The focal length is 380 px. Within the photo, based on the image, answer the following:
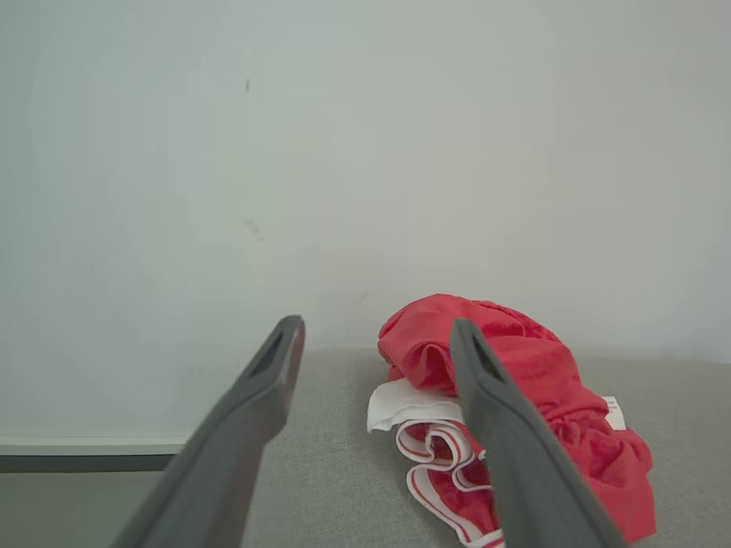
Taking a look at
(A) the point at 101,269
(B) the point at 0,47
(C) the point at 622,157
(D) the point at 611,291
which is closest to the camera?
(B) the point at 0,47

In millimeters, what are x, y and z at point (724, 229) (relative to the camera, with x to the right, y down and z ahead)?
(665, -86, 637)

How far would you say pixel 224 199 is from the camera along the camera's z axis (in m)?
0.472

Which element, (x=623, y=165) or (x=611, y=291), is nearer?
(x=623, y=165)

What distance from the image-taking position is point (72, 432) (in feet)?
1.826

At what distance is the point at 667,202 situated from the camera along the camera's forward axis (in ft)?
1.926

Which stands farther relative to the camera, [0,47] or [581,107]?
[581,107]

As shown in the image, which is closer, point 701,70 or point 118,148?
point 118,148

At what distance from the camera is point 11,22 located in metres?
0.368

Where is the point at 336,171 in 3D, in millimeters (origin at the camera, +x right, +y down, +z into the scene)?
(-36, -130, 483)

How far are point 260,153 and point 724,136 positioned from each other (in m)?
0.708

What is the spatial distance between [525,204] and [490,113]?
0.142 m

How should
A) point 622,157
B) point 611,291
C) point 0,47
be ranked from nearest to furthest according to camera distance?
point 0,47 < point 622,157 < point 611,291

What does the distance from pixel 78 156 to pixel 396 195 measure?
0.374 m

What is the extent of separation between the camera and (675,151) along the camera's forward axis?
54.9 cm

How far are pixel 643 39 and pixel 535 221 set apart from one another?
10.55 inches

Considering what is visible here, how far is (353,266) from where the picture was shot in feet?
1.767

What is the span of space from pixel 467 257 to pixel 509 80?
24.1 cm

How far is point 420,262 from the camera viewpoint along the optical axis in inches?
21.92

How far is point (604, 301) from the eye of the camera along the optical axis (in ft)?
2.146

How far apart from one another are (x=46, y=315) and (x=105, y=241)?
0.453ft

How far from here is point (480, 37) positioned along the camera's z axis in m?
0.448

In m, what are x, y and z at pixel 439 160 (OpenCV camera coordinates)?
(0.099, -0.151, 0.501)
